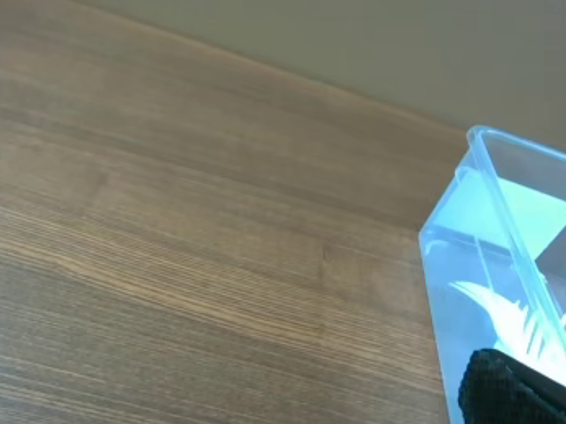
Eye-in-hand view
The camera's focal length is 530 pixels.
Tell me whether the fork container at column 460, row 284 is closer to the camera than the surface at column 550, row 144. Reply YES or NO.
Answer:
YES
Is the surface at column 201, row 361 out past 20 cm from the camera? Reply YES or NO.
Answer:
YES
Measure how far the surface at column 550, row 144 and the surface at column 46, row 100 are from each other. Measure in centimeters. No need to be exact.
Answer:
56
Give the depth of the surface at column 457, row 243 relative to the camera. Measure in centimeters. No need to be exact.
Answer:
38
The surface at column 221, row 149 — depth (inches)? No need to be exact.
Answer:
17
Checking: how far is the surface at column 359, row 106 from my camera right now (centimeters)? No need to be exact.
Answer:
60
